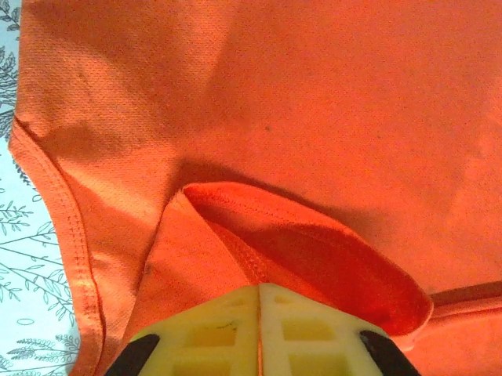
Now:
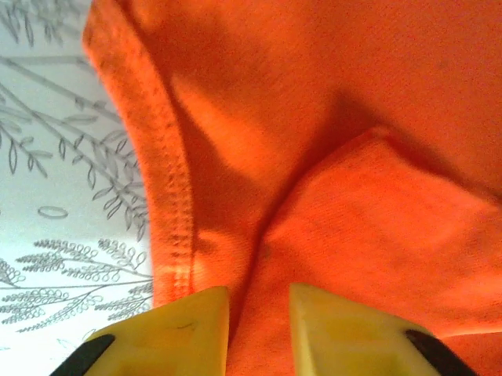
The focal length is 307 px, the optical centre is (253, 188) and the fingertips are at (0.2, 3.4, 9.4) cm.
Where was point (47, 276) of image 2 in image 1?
[26, 361]
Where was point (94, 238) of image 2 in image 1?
[52, 334]
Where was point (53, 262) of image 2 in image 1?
[28, 352]
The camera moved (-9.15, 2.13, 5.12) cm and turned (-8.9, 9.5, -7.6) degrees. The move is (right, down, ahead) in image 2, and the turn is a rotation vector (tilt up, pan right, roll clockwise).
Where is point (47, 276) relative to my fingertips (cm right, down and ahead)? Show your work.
Match in image 1: (26, 361)
Lens distortion: small
Without the rotation = (26, 361) rotated by (8.9, -9.5, 7.6) degrees = (-64, 287)
Shift in x = -64 - 47 = -111 px
Pixels from centre = -64 - 253 = -317 px
Depth = (focal length * move right - pixels from centre * move ahead) / shift = (307 * (-9.15) - (-317) * 5.12) / (-111) = (-2809.05 - (-1623.04)) / (-111) = -1186.01 / (-111) = 10.7 cm
Right of the camera = (x - centre x) * depth / focal length = (47 - 253) * 10.7 / 307 = -7.2 cm
Down from the camera = (y - centre y) * depth / focal length = (276 - 188) * 10.7 / 307 = 3.1 cm
Offset = (right, down, depth) - fingertips = (-7.2, 3.1, 10.7) - (0.2, 3.4, 9.4) = (-7.4, -0.3, 1.3) cm
Between the fingers? no
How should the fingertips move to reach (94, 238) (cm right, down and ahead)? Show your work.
Match in image 1: (52, 334)
Lens distortion: small
Without the rotation = (52, 334) rotated by (8.9, -9.5, 7.6) degrees = (-32, 262)
Shift in x = -32 - 94 = -126 px
Pixels from centre = -32 - 253 = -285 px
Depth = (focal length * move right - pixels from centre * move ahead) / shift = (307 * (-9.15) - (-285) * 5.12) / (-126) = (-2809.05 - (-1459.2)) / (-126) = -1349.85 / (-126) = 10.7 cm
Right of the camera = (x - centre x) * depth / focal length = (94 - 253) * 10.7 / 307 = -5.5 cm
Down from the camera = (y - centre y) * depth / focal length = (238 - 188) * 10.7 / 307 = 1.7 cm
Offset = (right, down, depth) - fingertips = (-5.5, 1.7, 10.7) - (0.2, 3.4, 9.4) = (-5.7, -1.7, 1.3) cm
Between the fingers? no
